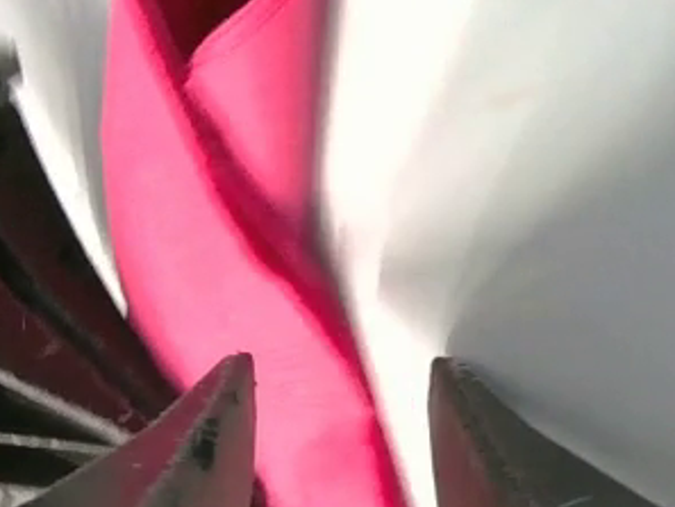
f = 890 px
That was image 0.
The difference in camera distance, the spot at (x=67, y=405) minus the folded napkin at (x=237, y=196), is 48 millimetres.
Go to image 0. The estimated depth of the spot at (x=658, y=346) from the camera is 112 millimetres.
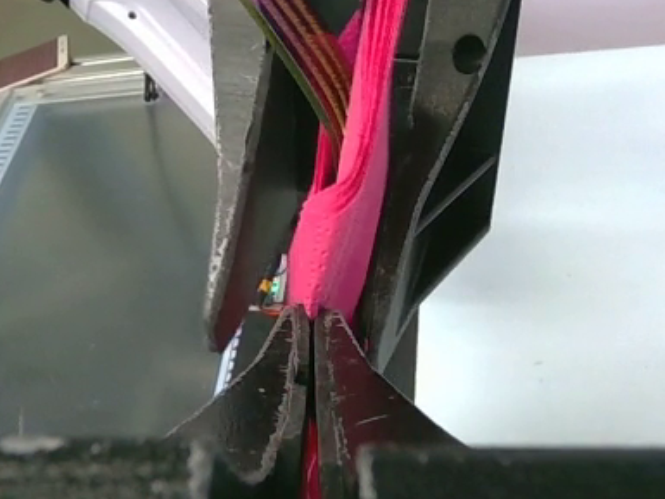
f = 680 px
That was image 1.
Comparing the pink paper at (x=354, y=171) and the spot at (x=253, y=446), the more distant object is the pink paper at (x=354, y=171).
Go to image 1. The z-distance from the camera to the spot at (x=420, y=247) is 191 millimetres.
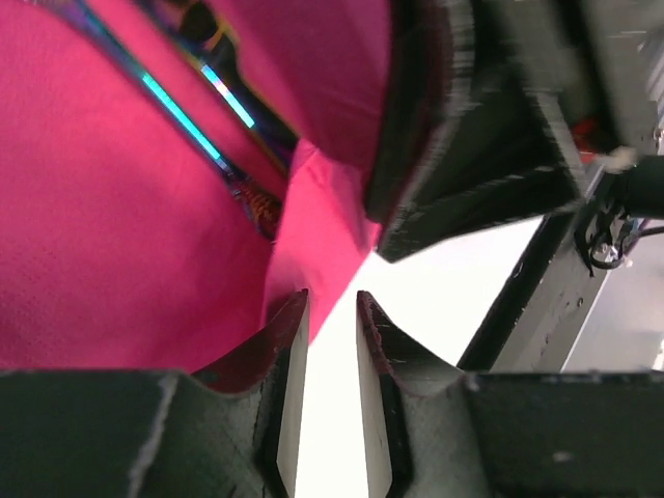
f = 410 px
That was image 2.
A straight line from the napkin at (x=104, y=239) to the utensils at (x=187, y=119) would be 48 millimetres long.
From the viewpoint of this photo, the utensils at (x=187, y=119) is 137 millimetres away.
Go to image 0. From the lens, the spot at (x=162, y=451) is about 99 millimetres away.
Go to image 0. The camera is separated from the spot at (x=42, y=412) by 214 millimetres.
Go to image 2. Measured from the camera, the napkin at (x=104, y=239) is 128 millimetres away.
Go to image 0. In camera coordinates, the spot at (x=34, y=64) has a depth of 276 millimetres.
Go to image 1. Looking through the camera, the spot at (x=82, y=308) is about 669 millimetres away.
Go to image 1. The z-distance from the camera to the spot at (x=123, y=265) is 689 millimetres.
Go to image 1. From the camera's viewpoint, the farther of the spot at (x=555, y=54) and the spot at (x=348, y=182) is the spot at (x=555, y=54).
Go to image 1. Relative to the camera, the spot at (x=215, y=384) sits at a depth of 588 millimetres.
